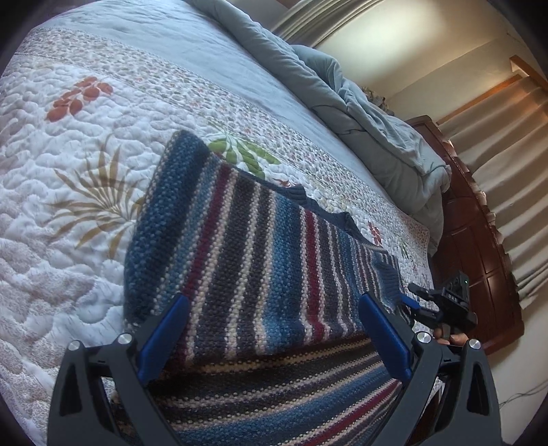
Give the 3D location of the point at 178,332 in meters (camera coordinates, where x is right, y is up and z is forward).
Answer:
(-0.049, -0.051, 0.091)

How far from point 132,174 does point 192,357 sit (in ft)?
0.49

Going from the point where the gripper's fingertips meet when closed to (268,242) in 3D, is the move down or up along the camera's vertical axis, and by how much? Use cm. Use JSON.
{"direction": "up", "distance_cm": 2.7}

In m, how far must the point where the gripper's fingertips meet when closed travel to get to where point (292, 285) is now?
0.05

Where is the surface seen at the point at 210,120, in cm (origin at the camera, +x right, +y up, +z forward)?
(-9.2, 16.3, 26.3)

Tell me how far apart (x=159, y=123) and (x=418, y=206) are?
99.4 cm

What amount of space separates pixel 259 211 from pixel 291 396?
0.545ft

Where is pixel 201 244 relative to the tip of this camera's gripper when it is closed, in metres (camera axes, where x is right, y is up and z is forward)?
(-0.050, 0.027, 0.009)

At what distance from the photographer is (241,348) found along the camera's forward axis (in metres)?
0.12

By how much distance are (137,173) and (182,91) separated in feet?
0.65

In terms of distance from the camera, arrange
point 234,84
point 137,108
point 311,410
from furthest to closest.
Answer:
point 234,84, point 137,108, point 311,410

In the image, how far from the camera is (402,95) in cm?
147.1

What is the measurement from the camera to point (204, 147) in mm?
174

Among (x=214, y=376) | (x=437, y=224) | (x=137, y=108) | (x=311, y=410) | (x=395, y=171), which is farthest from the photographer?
(x=437, y=224)

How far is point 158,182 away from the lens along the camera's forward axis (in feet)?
0.43

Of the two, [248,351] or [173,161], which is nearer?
[248,351]

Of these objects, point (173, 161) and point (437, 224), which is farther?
point (437, 224)

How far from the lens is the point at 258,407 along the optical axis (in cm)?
11.3

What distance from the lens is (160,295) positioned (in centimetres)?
10.6

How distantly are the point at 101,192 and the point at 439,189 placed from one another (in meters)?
1.28

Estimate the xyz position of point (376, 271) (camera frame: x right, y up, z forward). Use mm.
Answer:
(173, -64, 322)

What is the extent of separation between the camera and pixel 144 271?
103mm

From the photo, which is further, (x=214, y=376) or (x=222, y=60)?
(x=222, y=60)

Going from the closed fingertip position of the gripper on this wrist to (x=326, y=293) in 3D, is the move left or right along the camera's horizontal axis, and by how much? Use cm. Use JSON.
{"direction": "right", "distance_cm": 5.2}

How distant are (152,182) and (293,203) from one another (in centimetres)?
14.9

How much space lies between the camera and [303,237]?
8.60 inches

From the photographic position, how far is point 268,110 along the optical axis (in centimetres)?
43.6
